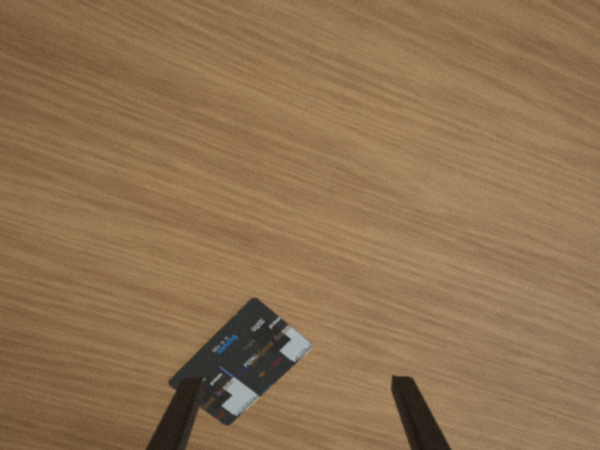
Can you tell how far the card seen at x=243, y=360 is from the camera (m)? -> Around 0.277m.
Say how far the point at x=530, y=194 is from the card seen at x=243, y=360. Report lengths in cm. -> roughly 21.0cm
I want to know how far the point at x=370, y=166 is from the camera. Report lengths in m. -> Somewhere near 0.247m.
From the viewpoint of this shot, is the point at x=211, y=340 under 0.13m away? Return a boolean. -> false
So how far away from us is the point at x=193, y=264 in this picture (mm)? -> 257mm or so.
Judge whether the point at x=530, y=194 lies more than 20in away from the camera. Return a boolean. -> false
